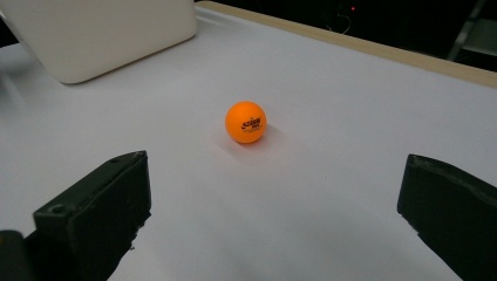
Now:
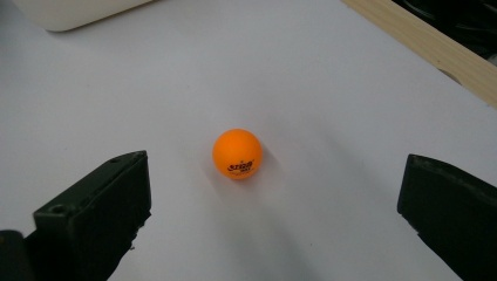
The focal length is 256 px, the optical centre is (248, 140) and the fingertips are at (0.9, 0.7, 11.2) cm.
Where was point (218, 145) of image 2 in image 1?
[230, 112]
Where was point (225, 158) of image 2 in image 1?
[237, 120]
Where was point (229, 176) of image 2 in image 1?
[239, 141]
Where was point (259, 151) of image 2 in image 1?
[265, 120]
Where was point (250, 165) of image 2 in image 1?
[259, 121]
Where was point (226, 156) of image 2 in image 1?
[238, 117]
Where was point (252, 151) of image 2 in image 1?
[260, 114]
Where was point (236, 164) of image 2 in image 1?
[247, 121]
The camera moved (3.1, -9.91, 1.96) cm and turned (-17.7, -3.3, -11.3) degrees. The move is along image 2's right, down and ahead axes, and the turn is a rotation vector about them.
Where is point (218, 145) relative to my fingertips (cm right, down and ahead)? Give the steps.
In image 1: (230, 112)
Lens distortion: small
Corrected for the turn = (230, 112) rotated by (17.7, 3.3, 11.3) degrees = (258, 25)
Shift in y = 25 - 145 = -120 px
Pixels from centre = 25 - 140 = -115 px
Depth = (focal length * move down - pixels from centre * move ahead) / shift = (256 * (-9.91) - (-115) * 1.96) / (-120) = (-2536.96 - (-225.4)) / (-120) = -2311.56 / (-120) = 19.3 cm
Right of the camera = (x - centre x) * depth / focal length = (218 - 248) * 19.3 / 256 = -2.3 cm
Down from the camera = (y - centre y) * depth / focal length = (145 - 140) * 19.3 / 256 = 0.4 cm
From the fingertips = (right, down, depth) - fingertips = (-2.3, 0.4, 19.3) - (0.9, 0.7, 11.2) = (-3.2, -0.3, 8.1) cm
Between the fingers? no
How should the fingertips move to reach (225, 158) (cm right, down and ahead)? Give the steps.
In image 1: (237, 120)
Lens distortion: small
Corrected for the turn = (237, 120) rotated by (17.7, 3.3, 11.3) degrees = (264, 36)
Shift in y = 36 - 158 = -122 px
Pixels from centre = 36 - 140 = -104 px
Depth = (focal length * move down - pixels from centre * move ahead) / shift = (256 * (-9.91) - (-104) * 1.96) / (-122) = (-2536.96 - (-203.84)) / (-122) = -2333.12 / (-122) = 19.1 cm
Right of the camera = (x - centre x) * depth / focal length = (225 - 248) * 19.1 / 256 = -1.7 cm
Down from the camera = (y - centre y) * depth / focal length = (158 - 140) * 19.1 / 256 = 1.3 cm
From the fingertips = (right, down, depth) - fingertips = (-1.7, 1.3, 19.1) - (0.9, 0.7, 11.2) = (-2.6, 0.6, 7.9) cm
Between the fingers? no
